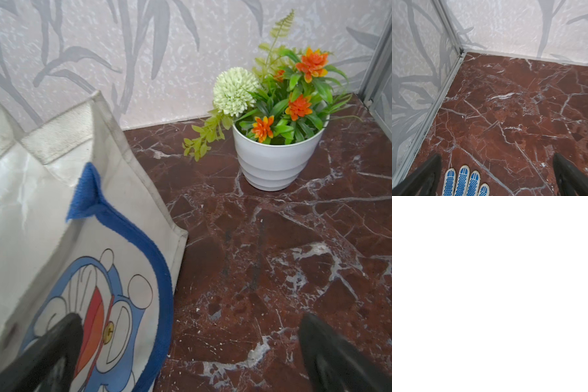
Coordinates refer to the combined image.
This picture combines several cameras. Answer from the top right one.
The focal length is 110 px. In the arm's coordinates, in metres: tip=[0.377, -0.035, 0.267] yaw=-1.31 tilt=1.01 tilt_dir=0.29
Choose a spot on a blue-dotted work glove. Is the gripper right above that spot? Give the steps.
Blue-dotted work glove: at (464, 181)
Going straight down, the gripper lands at: (502, 165)
Gap right in the picture ≈ -0.101 m
Gap up in the picture ≈ -0.035 m
Picture right, in the arm's axes = (cos(yaw), sin(yaw)) = (cos(-1.31), sin(-1.31)) = (0.258, -0.966)
Picture up, in the arm's axes = (-sin(yaw), cos(yaw)) = (0.966, 0.258)
Move = gap right · picture right + gap up · picture up = -0.101 · (0.258, -0.966) + (-0.035) · (0.966, 0.258) = (-0.060, 0.089) m
Target = tip + move = (0.377, -0.035) + (-0.060, 0.089) = (0.317, 0.054) m
Distance to move = √((-0.060)² + 0.089²) = 0.107 m
Lined up (within 0.02 m)? 0.107 ≥ 0.02, so no
